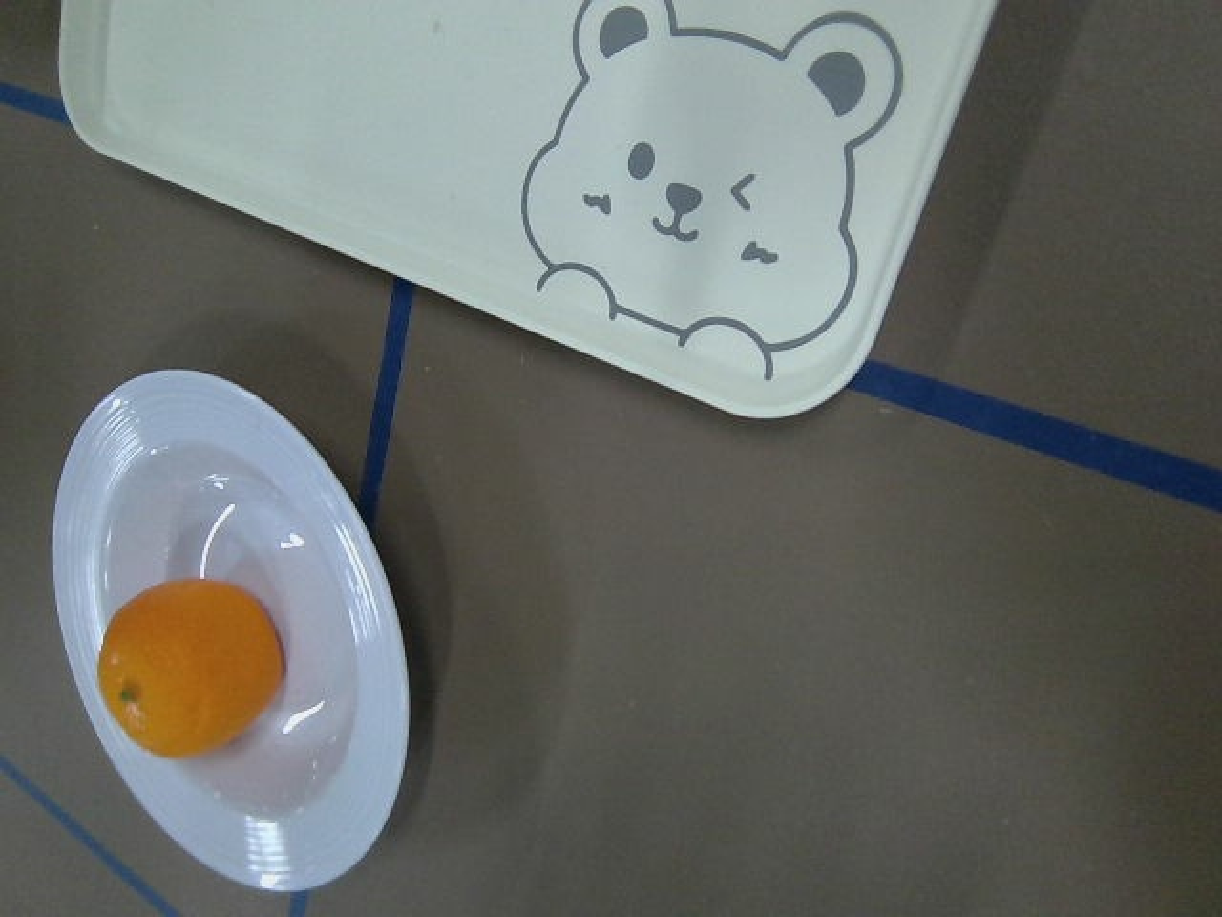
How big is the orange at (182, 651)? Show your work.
Real span ~ 7.3 cm
Endpoints: (151, 588), (228, 742)
Apparent span = sqrt((228 - 151)**2 + (742 - 588)**2) = 172 px
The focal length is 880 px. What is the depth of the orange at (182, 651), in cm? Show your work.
Distance from the camera = focal length * real span / apparent span = 880 * 7.3 / 172 = 37.3 cm
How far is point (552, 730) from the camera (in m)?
0.337
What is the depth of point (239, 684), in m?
0.371
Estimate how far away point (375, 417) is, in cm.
35.3
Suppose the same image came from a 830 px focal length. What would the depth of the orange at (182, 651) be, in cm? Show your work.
Distance from the camera = focal length * real span / apparent span = 830 * 7.3 / 172 = 35.2 cm
